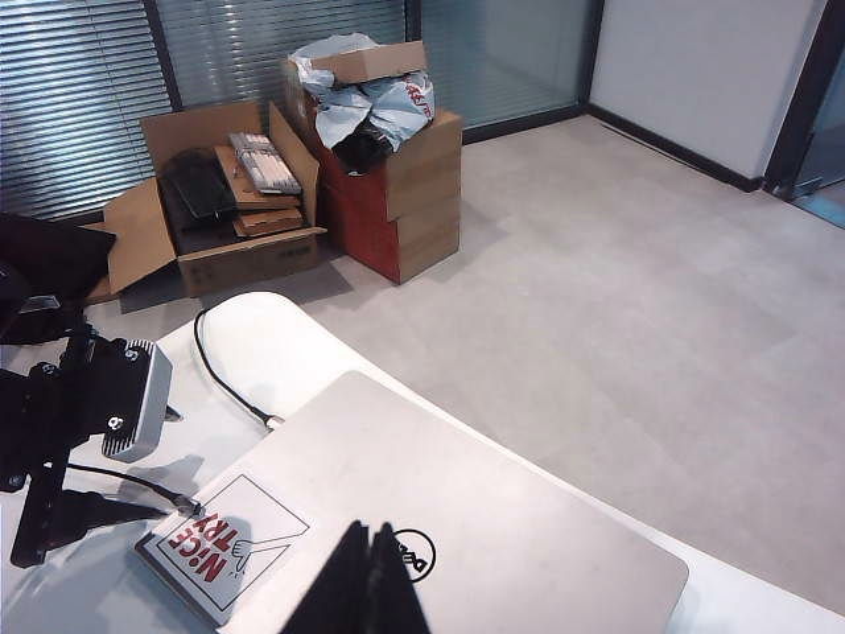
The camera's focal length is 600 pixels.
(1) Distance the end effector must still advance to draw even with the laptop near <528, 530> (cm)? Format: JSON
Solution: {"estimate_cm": 23}
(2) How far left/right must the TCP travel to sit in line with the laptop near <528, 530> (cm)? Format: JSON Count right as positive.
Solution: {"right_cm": 8}
